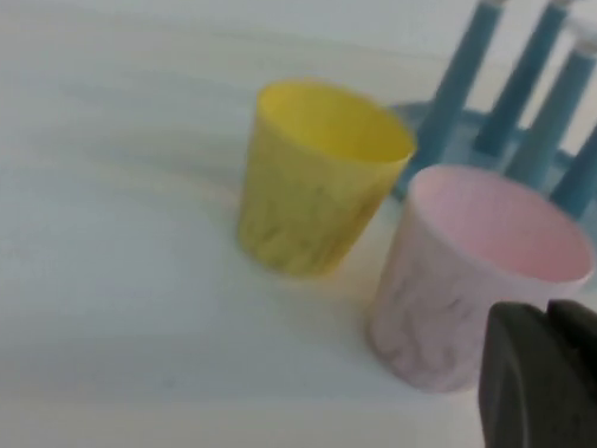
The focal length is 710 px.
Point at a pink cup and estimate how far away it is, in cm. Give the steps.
Pixel: (480, 241)
Edge pixels: (377, 352), (536, 193)
Apparent size = √((536 − 377)² + (352 − 193)²) = 225 px
True size ≈ 10.1 cm
Depth = focal length × true size ÷ apparent size = 710 × 10.1 ÷ 225 = 31.9 cm
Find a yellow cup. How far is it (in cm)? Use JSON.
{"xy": [296, 173], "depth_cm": 31.8}
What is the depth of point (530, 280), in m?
0.266
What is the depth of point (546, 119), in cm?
42.3
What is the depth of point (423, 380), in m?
0.314
